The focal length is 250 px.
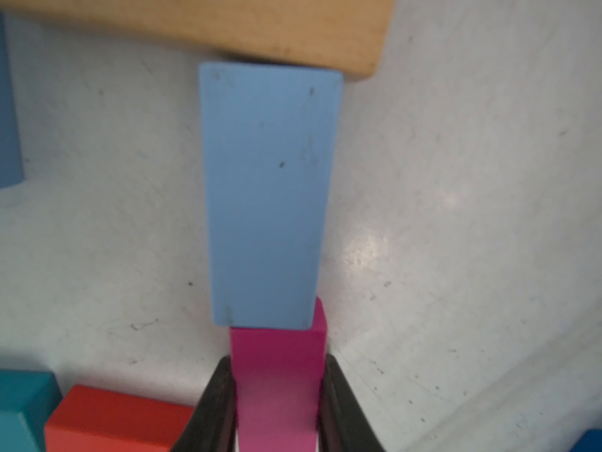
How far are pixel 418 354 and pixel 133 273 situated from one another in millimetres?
106

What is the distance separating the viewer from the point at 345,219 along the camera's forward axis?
0.078m

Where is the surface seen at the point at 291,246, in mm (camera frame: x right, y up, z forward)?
(-3, -5, 62)

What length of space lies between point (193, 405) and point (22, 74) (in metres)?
0.116

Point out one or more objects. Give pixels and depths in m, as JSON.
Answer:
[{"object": "light blue brick", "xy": [265, 195], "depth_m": 0.058}, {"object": "pink brick", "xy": [278, 375], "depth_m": 0.078}]

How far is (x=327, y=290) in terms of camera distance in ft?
0.285

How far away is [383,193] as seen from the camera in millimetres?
76

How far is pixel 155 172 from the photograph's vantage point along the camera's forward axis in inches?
2.67

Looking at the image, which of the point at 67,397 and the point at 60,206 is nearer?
the point at 60,206

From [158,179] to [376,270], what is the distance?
72 millimetres

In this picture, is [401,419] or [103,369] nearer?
[103,369]

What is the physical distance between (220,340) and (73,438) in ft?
0.195

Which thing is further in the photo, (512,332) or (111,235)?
(512,332)

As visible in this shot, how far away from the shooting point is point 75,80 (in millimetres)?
58

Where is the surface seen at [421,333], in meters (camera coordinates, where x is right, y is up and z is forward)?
(0.044, -0.036, 0.096)

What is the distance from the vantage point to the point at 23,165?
0.063m

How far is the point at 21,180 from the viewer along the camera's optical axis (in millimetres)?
63

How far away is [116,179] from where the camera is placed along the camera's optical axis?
67 mm
